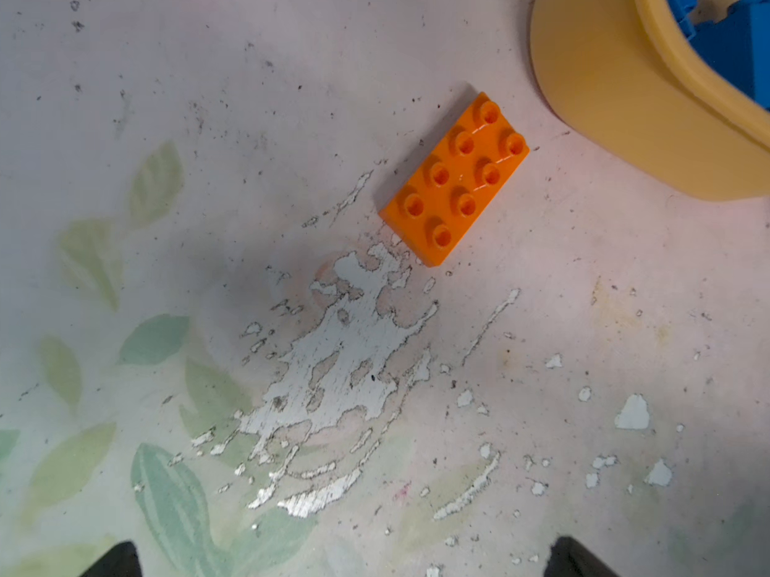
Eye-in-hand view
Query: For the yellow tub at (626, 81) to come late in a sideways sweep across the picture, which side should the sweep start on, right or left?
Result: left
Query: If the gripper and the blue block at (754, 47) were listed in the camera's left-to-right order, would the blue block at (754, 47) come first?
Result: no
